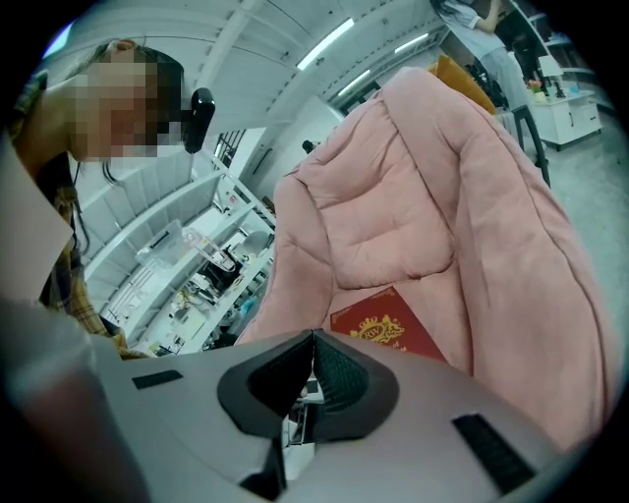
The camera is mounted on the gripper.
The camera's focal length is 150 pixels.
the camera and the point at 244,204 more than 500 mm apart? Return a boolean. true
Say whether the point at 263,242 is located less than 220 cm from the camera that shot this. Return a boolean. true
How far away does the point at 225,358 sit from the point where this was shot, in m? roughly 0.062 m
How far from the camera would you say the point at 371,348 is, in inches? roughly 3.2 in
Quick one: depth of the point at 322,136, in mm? roughly 3645 mm
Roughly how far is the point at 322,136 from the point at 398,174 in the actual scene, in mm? roughly 4664 mm
